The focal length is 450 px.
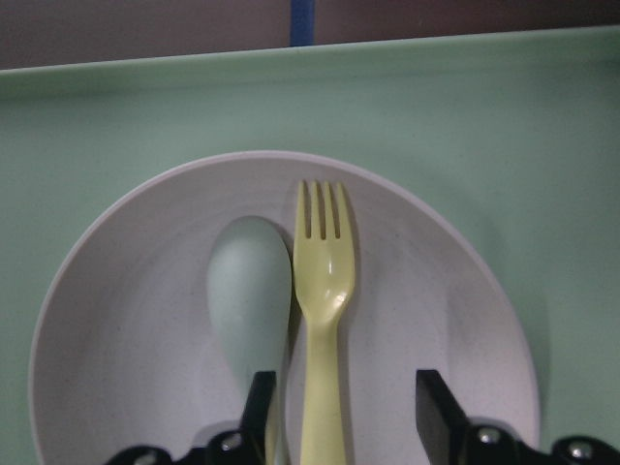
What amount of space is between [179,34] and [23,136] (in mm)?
89

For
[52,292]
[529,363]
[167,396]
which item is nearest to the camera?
[529,363]

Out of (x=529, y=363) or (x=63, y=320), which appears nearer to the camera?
(x=529, y=363)

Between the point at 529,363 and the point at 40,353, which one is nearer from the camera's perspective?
the point at 529,363

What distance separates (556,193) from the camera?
178 mm

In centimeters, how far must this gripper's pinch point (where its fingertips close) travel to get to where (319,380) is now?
2.3

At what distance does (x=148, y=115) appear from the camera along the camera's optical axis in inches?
7.96

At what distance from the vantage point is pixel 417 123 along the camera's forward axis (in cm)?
18.5

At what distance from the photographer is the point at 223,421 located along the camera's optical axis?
0.645 feet

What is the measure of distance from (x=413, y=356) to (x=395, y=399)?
2.0 centimetres

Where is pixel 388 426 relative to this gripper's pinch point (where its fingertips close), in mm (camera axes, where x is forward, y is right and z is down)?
(25, 20, 22)

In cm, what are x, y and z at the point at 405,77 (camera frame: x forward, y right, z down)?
(18.5, 3.9, -6.4)

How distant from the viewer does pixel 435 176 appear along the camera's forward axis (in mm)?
185

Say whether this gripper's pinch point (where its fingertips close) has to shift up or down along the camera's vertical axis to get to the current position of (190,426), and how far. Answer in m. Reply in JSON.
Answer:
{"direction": "down", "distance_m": 0.028}

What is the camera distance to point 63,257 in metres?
0.211

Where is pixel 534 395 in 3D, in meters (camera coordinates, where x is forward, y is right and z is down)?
(0.155, 0.077, 0.056)

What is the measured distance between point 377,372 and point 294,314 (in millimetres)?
42

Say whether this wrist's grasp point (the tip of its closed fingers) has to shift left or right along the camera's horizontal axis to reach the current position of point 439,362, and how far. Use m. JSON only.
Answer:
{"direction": "right", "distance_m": 0.039}

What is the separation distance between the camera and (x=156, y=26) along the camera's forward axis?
200mm

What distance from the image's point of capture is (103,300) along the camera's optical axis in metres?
0.193

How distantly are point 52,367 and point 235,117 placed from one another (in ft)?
0.427

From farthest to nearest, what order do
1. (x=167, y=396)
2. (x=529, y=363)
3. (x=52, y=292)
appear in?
(x=167, y=396), (x=52, y=292), (x=529, y=363)

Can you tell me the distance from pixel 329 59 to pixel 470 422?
0.477 ft

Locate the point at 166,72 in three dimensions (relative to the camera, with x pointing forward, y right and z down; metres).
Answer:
(0.199, -0.064, -0.072)

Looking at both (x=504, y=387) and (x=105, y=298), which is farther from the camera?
(x=105, y=298)

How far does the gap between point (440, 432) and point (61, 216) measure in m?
0.186

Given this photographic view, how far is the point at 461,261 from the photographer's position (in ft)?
0.524
